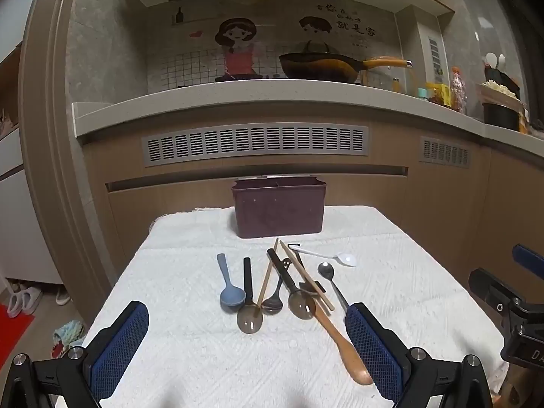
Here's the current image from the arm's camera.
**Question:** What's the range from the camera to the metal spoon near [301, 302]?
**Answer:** Its depth is about 30 centimeters.

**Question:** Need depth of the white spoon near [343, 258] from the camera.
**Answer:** Estimated at 37 centimeters.

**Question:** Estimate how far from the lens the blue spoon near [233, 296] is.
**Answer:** I'd estimate 30 centimeters.

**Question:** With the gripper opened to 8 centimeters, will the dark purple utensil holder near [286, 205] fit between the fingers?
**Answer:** No.

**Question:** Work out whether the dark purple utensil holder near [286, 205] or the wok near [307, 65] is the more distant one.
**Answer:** The wok is the farther one.

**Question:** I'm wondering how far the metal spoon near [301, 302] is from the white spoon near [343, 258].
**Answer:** About 13 centimeters, straight-line.

